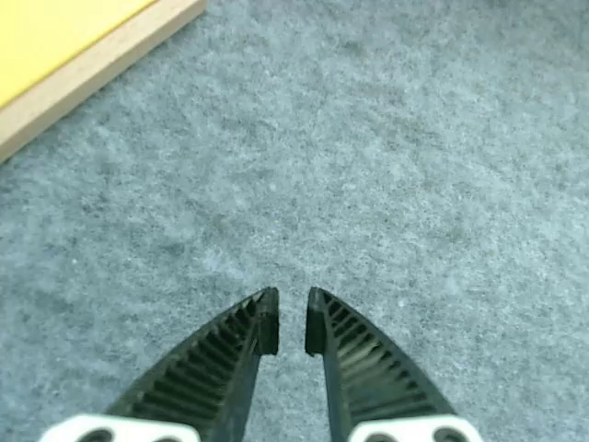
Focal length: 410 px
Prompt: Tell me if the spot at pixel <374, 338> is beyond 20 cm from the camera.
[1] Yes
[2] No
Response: [2]

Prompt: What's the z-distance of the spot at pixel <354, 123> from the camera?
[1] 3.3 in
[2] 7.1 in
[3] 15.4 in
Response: [2]

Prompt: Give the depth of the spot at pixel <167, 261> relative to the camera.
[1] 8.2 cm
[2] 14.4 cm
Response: [2]

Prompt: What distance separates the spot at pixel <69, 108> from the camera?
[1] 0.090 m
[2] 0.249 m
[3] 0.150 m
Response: [3]

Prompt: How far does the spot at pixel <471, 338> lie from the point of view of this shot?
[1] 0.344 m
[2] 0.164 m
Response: [2]

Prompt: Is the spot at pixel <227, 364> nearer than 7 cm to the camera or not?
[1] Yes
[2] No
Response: [2]

